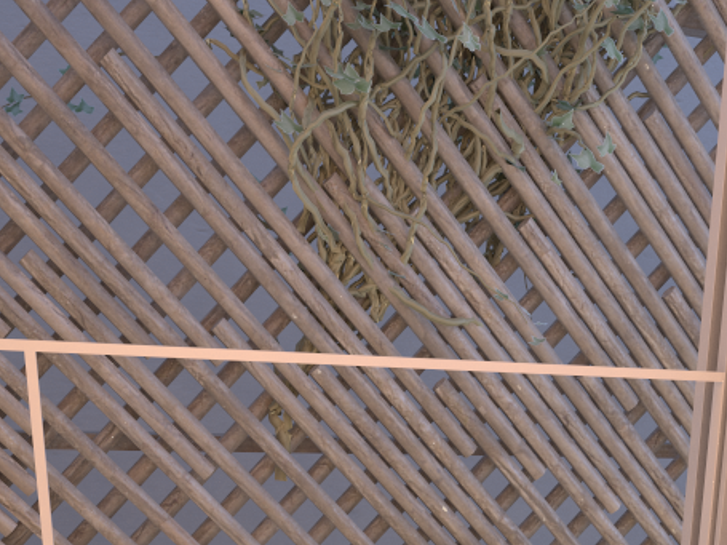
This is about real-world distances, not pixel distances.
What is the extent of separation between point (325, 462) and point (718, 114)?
1005mm

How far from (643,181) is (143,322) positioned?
99 centimetres

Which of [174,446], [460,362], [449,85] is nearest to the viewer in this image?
[460,362]

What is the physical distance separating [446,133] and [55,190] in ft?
2.26

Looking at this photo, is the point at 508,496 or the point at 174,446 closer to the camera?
the point at 174,446

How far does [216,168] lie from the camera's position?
263cm

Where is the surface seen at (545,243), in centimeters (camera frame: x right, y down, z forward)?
(34, -6, 275)

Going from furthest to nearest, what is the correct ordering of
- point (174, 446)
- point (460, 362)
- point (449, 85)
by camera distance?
point (449, 85), point (174, 446), point (460, 362)

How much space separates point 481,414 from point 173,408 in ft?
1.95

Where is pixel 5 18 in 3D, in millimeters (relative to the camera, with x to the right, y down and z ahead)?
(-850, -534, 3944)

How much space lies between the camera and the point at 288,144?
259 centimetres

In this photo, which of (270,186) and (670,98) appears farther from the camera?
(670,98)

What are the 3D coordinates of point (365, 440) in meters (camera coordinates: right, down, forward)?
(-0.01, 0.30, 2.75)

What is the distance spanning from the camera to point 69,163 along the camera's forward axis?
2560mm

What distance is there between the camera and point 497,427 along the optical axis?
2.72 m

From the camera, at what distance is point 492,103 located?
2.71 metres

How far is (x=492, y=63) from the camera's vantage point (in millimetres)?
2686

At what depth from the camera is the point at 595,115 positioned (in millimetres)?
2792

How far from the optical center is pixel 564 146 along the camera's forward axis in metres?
2.83

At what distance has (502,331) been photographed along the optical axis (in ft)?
8.93

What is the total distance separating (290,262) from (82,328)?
378 millimetres

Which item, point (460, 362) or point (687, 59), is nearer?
point (460, 362)

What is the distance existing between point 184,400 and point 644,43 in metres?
1.68
